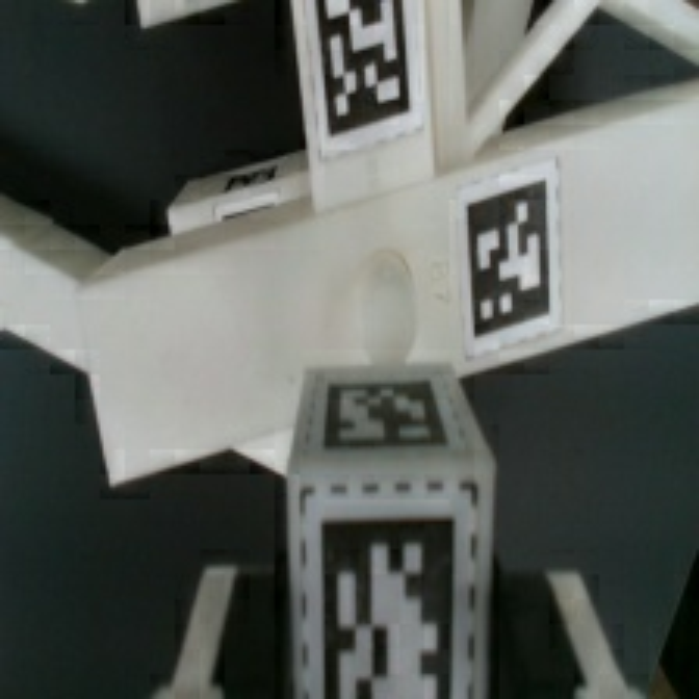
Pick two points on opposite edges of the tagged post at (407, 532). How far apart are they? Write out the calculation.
Physical size ~ 3.0 cm
Opposite edges: (288, 532), (491, 532)
Apparent size = 491 - 288 = 203 px
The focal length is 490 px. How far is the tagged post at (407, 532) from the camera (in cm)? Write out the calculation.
Distance from the camera = focal length * physical size / apparent size = 490 * 3.0 / 203 = 7.2 cm
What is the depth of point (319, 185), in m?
0.122
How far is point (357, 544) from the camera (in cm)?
7.3
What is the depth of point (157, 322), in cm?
12.4
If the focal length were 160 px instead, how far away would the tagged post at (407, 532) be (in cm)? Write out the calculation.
Distance from the camera = focal length * physical size / apparent size = 160 * 3.0 / 203 = 2.4 cm
